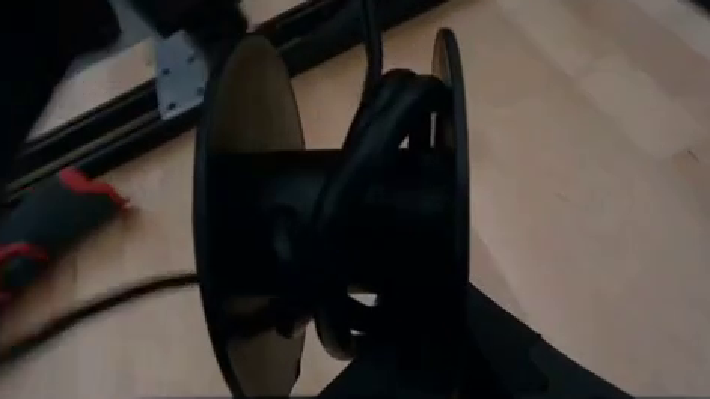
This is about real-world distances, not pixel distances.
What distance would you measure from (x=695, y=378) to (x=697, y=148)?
0.505 ft

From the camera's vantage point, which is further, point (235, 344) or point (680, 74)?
point (680, 74)

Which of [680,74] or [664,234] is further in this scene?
[680,74]

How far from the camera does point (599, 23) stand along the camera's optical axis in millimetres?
393

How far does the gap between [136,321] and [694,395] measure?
1.224 feet

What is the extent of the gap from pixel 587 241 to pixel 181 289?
0.973ft

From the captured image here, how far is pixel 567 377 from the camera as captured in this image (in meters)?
0.06

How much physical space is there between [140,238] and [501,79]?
33.0 centimetres

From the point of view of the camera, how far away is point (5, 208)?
17.29 inches

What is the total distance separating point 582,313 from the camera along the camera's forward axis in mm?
278

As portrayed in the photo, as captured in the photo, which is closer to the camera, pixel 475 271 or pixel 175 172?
pixel 475 271

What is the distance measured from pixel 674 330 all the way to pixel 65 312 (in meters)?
0.44

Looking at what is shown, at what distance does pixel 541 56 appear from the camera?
0.39 meters

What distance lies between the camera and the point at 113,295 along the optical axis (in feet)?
1.32

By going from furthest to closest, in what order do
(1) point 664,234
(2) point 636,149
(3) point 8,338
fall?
(3) point 8,338
(2) point 636,149
(1) point 664,234

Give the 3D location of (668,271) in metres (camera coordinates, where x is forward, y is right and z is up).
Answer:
(0.273, 0.187, -0.043)

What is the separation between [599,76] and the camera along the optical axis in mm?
364

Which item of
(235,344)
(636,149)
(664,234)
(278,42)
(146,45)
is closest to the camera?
(235,344)

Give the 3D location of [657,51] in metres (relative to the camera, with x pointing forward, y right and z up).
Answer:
(0.358, 0.235, 0.115)

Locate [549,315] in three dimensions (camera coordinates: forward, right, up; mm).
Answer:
(284, 118, -70)

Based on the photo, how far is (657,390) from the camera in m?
0.24

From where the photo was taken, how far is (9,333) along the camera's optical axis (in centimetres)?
41.7

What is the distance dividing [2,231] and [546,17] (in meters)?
0.49
